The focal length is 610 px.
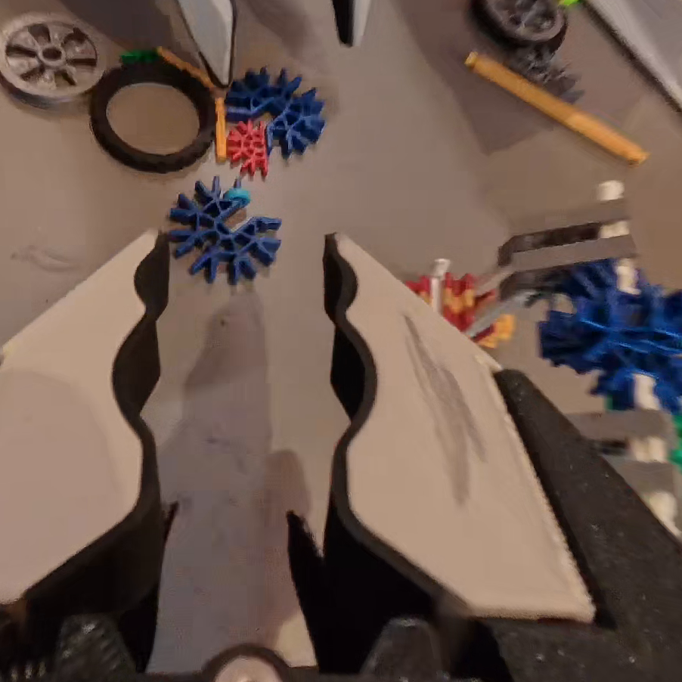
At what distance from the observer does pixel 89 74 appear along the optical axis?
8.05 inches

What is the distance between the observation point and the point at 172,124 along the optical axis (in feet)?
0.691

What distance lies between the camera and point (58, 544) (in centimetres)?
6.5

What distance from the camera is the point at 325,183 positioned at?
0.737ft

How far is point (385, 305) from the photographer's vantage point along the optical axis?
110 millimetres

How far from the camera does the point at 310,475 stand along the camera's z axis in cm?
18.7

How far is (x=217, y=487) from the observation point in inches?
6.92

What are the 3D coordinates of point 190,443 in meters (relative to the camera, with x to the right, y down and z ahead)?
(-0.046, 0.030, 0.177)

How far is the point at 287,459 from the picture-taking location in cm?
18.6

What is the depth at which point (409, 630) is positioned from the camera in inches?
2.47
